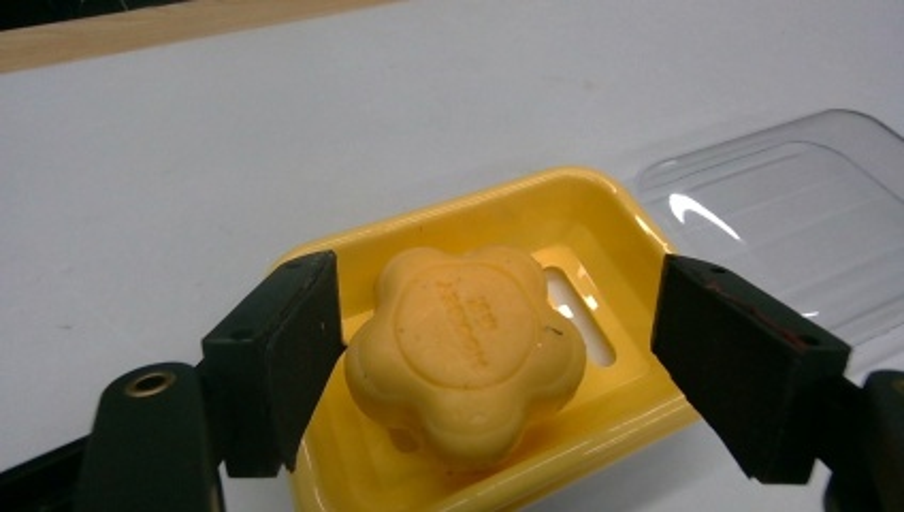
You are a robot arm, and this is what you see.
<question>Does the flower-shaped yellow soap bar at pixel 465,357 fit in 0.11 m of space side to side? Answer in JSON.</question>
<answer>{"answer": true}</answer>
